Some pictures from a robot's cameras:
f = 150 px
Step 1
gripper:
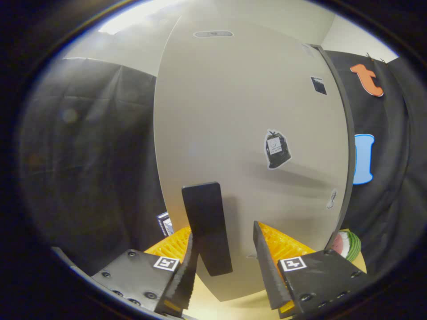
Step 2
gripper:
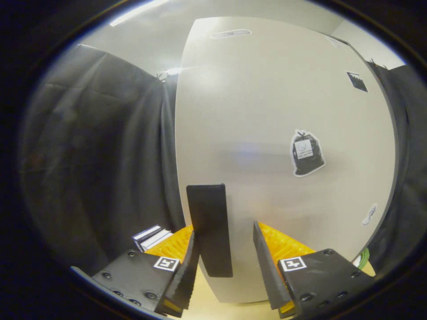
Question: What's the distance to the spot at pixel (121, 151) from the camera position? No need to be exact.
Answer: Roughly 674 millimetres.

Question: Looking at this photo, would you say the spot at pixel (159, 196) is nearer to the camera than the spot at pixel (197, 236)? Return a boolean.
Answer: False

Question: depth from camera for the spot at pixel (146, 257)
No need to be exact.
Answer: That's 67 millimetres.

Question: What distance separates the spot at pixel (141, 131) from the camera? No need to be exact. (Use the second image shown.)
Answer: That's 754 millimetres.

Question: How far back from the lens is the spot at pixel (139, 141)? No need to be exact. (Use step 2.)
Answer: Somewhere near 741 millimetres.

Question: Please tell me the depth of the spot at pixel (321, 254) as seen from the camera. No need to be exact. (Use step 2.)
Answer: About 53 millimetres.

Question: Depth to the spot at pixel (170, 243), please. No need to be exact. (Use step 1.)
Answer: The camera is 99 millimetres from the spot at pixel (170, 243).

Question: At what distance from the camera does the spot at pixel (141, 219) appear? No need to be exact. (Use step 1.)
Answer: I'd estimate 807 millimetres.

